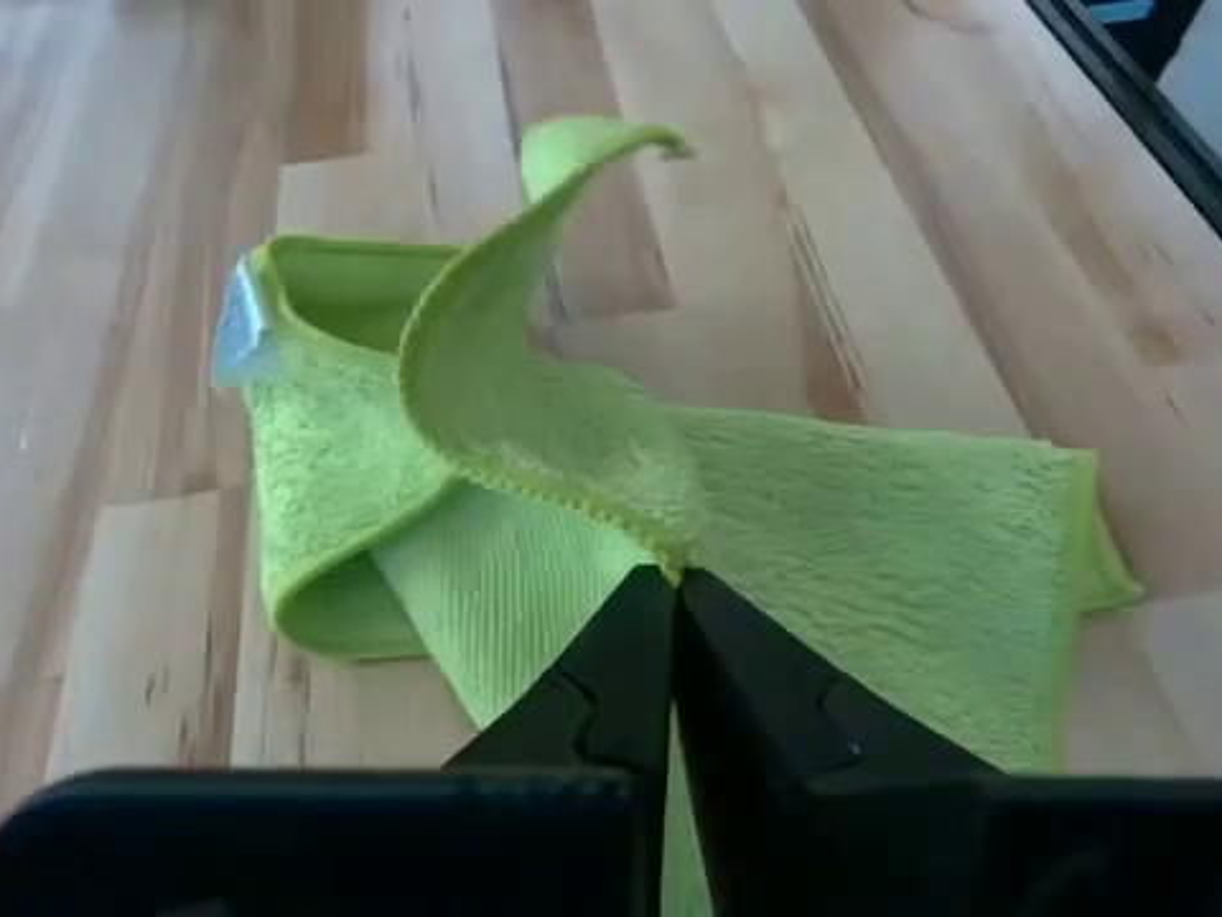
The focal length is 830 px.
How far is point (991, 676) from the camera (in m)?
0.184
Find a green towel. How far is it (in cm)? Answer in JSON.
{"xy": [935, 610], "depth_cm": 19.2}
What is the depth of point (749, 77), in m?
0.320
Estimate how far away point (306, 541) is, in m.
0.184
